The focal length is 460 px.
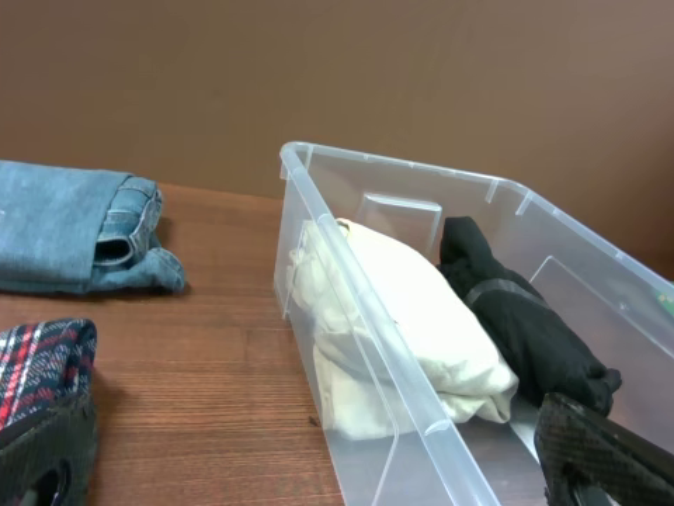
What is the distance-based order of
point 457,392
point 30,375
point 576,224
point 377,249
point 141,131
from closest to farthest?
1. point 30,375
2. point 457,392
3. point 377,249
4. point 576,224
5. point 141,131

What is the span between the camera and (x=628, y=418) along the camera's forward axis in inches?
14.27

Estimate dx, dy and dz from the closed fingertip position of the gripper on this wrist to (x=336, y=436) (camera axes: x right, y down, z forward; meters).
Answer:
(0.004, 0.077, 0.181)

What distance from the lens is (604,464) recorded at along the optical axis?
7.5 cm

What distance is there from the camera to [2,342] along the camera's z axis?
24.4cm

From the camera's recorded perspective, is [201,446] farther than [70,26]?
No

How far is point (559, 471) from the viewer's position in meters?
0.088

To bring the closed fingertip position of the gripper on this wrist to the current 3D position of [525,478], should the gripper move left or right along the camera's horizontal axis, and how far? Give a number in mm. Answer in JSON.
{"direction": "right", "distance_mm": 136}

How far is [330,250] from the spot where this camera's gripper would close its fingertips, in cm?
17.0

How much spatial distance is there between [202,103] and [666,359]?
50.7 centimetres

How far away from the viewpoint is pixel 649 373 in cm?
35.1

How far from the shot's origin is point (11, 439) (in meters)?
0.069

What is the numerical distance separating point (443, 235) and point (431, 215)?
25mm

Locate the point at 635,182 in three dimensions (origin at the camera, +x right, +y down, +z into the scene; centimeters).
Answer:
(47.4, -11.3, 73.8)

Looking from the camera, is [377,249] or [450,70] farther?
[450,70]

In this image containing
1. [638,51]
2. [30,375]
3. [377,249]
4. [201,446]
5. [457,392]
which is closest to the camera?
[30,375]

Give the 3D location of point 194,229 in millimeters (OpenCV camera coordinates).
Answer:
(-154, -25, 487)

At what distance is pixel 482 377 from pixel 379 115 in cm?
37.7

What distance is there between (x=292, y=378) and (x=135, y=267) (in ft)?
0.506

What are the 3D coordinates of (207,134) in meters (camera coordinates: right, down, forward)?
(-0.158, -0.144, 0.548)

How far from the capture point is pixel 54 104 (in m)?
0.492

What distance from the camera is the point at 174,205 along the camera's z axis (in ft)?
1.698

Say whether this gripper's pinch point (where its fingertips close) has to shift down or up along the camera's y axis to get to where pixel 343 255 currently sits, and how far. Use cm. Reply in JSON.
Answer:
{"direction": "up", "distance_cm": 3.3}

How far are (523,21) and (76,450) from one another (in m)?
0.634

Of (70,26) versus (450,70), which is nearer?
(70,26)

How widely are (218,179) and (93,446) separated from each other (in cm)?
51.7

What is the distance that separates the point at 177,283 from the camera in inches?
14.92
